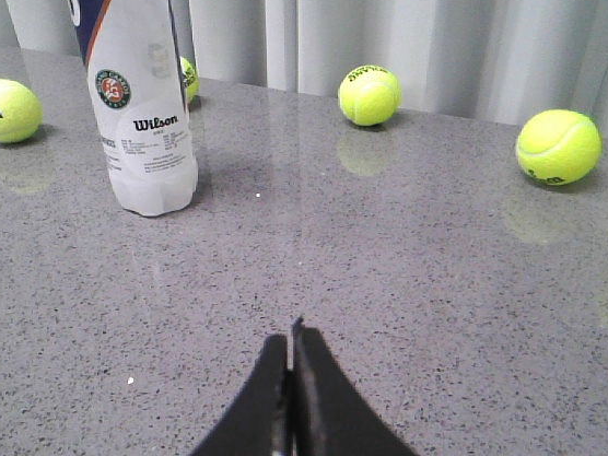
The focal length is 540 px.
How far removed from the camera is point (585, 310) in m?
0.37

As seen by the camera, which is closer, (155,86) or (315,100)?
(155,86)

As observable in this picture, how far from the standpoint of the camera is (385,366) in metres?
0.32

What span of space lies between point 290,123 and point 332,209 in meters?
0.20

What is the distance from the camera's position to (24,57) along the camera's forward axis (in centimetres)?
86.8

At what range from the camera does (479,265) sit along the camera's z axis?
1.341ft

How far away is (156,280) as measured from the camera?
391mm

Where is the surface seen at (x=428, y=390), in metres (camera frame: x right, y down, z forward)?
(0.070, 0.092, 0.310)

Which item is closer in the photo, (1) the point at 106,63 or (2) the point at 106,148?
(1) the point at 106,63

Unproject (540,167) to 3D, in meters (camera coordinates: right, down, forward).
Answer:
(0.209, -0.053, 0.489)

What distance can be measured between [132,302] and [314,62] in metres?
0.43

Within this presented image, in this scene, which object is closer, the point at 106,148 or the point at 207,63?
the point at 106,148

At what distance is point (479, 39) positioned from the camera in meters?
0.61

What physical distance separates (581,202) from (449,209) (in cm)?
11.6

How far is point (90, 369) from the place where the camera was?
321 millimetres

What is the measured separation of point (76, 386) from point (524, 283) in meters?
0.30

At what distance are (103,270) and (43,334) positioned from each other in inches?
2.70

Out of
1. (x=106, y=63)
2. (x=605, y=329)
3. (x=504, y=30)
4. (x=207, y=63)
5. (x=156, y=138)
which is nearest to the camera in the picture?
(x=605, y=329)

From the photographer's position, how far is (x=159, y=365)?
32.3 centimetres

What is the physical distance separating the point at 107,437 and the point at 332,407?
0.790 feet

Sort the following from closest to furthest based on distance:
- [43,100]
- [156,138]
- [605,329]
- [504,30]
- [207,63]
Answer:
[605,329] → [156,138] → [504,30] → [43,100] → [207,63]

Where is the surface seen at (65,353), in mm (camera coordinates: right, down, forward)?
(-148, 78, 331)

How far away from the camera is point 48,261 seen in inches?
16.10
